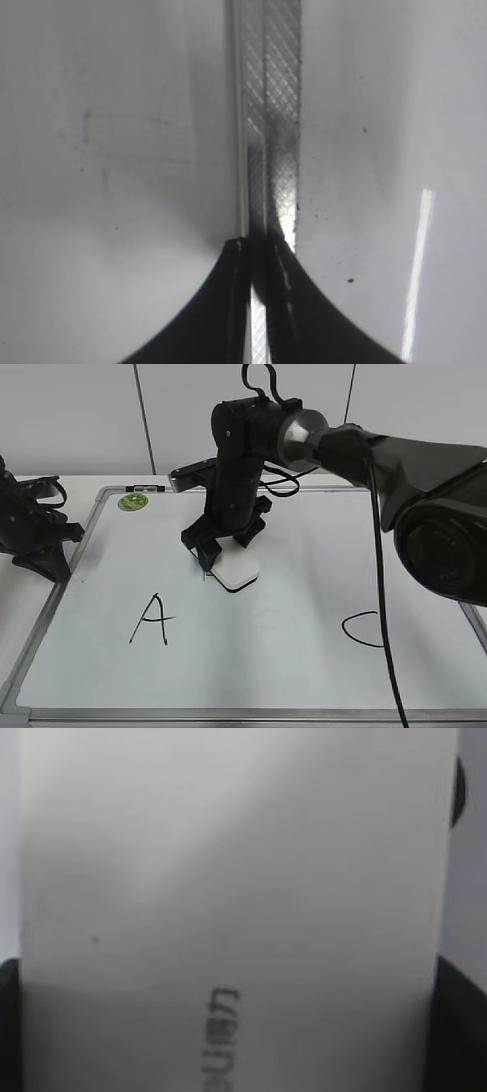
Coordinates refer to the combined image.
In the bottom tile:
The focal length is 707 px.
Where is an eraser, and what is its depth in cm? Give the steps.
Pixel: (230, 865)
Endpoints: (22, 906), (441, 906)
Apparent size = 441 - 22 = 419 px
True size ≈ 6.0 cm
Distance = focal length × true size / apparent size = 707 × 6.0 / 419 = 10.1 cm
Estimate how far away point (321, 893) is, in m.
0.100
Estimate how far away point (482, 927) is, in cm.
14.8
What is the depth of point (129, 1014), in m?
0.103
